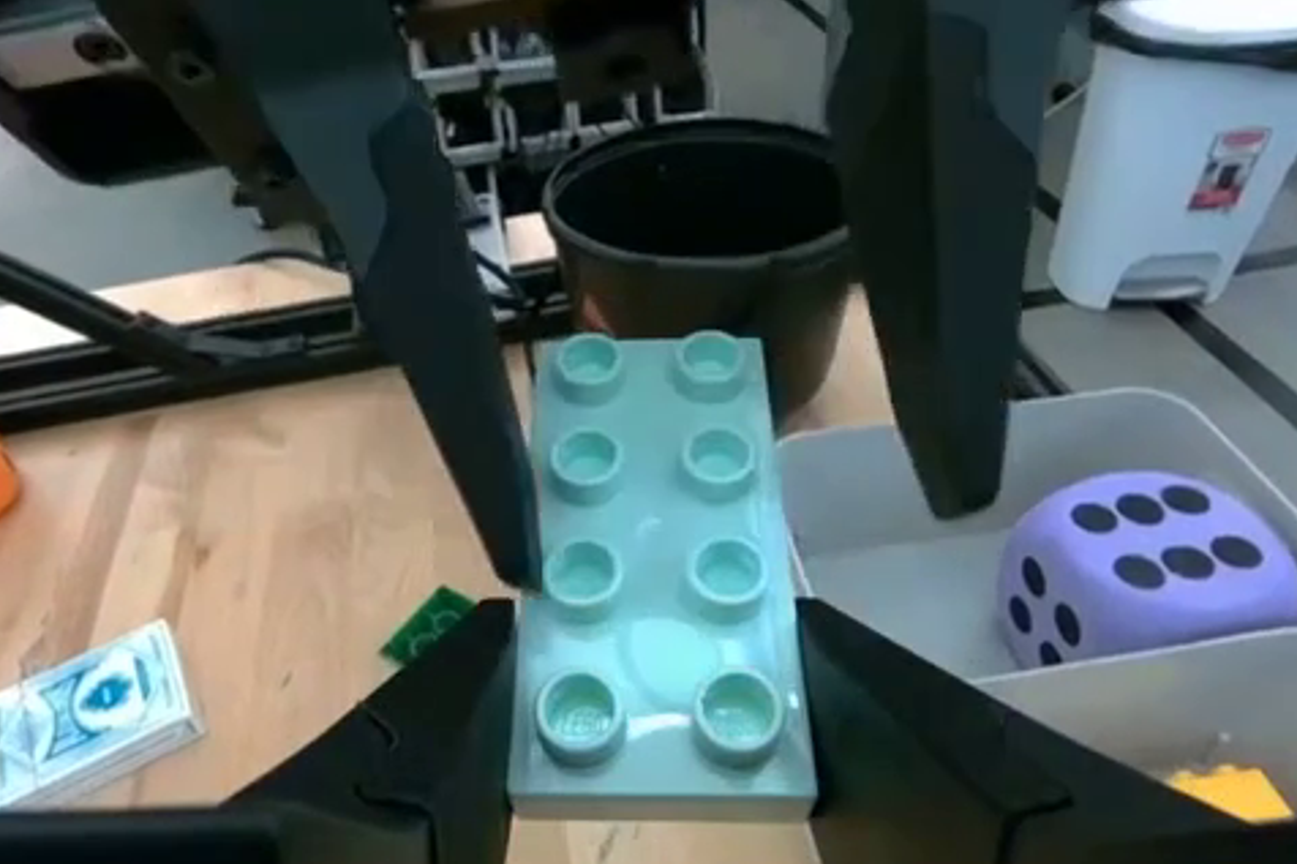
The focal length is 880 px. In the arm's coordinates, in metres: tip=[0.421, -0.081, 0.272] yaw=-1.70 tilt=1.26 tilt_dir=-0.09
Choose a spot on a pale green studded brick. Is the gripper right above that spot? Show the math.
Pale green studded brick: at (652, 579)
Where the gripper would land: (652, 634)
Error right in the image ≈ 0.001 m
Error up in the image ≈ -0.001 m
Image right, in the arm's axes = (cos(yaw), sin(yaw)) = (cos(-1.70), sin(-1.70)) = (-0.129, -0.992)
Image up, in the arm's axes = (-sin(yaw), cos(yaw)) = (0.992, -0.129)
Move = error right × image right + error up × image up = 0.001 × (-0.129, -0.992) + (-0.001) × (0.992, -0.129) = (-0.001, -0.001) m
Target = tip + move = (0.421, -0.081) + (-0.001, -0.001) = (0.420, -0.082) m
Distance to move = √((-0.001)² + (-0.001)²) = 0.001 m
Lined up (within 0.02 m)? 0.001 < 0.02, so yes
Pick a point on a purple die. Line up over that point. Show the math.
Purple die: at (1134, 568)
Where the gripper would land: (652, 634)
Error right in the image ≈ 0.183 m
Error up in the image ≈ 0.162 m
Image right, in the arm's axes = (cos(yaw), sin(yaw)) = (cos(-1.70), sin(-1.70)) = (-0.129, -0.992)
Image up, in the arm's axes = (-sin(yaw), cos(yaw)) = (0.992, -0.129)
Move = error right × image right + error up × image up = 0.183 × (-0.129, -0.992) + 0.162 × (0.992, -0.129) = (0.137, -0.202) m
Target = tip + move = (0.421, -0.081) + (0.137, -0.202) = (0.558, -0.283) m
Distance to move = √(0.137² + (-0.202)²) = 0.244 m
Lined up before moving (within 0.02 m)? 0.244 ≥ 0.02, so no
